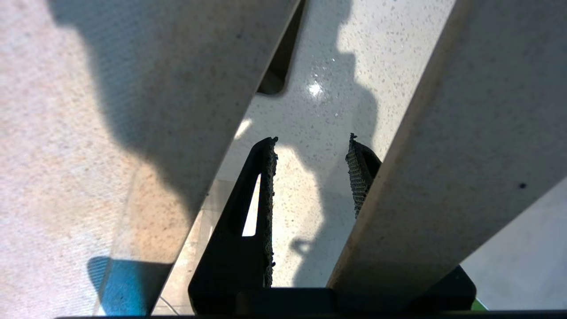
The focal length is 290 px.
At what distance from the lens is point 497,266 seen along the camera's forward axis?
25.1cm

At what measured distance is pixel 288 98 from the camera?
0.307 m

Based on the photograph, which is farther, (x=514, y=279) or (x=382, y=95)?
(x=382, y=95)

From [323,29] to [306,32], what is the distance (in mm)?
18

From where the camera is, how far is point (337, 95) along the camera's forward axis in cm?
31.5

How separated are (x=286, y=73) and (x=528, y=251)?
0.267 meters

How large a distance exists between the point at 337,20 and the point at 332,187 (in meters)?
0.190

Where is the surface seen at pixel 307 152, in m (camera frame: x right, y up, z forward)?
(0.026, 0.010, 0.335)

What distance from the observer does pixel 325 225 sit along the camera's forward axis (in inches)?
15.01

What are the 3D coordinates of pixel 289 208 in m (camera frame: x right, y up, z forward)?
(0.006, -0.061, 0.362)

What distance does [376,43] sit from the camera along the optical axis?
0.302 metres

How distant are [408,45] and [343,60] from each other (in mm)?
76

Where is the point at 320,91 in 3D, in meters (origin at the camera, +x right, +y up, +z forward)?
(0.038, 0.076, 0.310)

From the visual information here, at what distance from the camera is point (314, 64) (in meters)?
0.299

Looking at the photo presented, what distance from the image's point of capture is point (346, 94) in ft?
1.040

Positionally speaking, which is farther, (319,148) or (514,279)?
(319,148)

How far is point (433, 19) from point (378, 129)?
5.12 inches

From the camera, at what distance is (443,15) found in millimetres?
305

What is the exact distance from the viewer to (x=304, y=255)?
0.396 metres

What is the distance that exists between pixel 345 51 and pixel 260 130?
12.3 cm
